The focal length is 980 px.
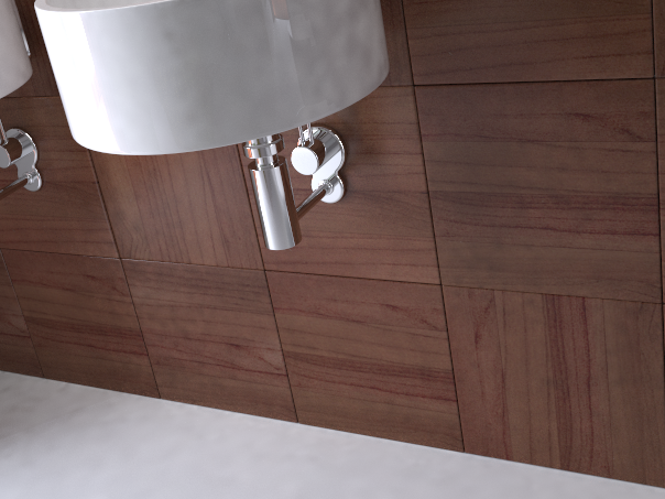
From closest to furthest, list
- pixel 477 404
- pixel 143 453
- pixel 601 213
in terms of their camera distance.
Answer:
pixel 601 213, pixel 477 404, pixel 143 453

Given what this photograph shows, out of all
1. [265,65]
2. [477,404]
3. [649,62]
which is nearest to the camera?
[265,65]

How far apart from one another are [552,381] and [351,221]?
38cm

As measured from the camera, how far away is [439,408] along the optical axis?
162 centimetres

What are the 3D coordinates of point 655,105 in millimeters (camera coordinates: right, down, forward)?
(399, -179, 1237)

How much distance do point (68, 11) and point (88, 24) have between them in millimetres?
33

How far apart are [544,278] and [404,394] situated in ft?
1.14

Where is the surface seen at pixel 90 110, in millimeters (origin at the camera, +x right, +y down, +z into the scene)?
(-276, -159, 1098)

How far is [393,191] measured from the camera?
1459 mm

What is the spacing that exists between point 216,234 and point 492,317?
487 millimetres

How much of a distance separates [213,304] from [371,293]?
1.07 feet

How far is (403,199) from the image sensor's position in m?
1.46

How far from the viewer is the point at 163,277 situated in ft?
5.79

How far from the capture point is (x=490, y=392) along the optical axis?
155cm

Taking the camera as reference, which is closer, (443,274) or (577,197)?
(577,197)

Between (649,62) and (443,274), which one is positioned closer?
(649,62)

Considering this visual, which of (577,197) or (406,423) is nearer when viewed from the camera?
(577,197)

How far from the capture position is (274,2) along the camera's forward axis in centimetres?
102

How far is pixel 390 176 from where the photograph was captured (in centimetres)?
145

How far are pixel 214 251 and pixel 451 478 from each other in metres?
0.54

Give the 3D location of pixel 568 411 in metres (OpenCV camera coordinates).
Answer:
(0.35, 0.24, 1.50)

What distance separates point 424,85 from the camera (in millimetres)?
1360

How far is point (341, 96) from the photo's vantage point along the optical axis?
3.62 feet
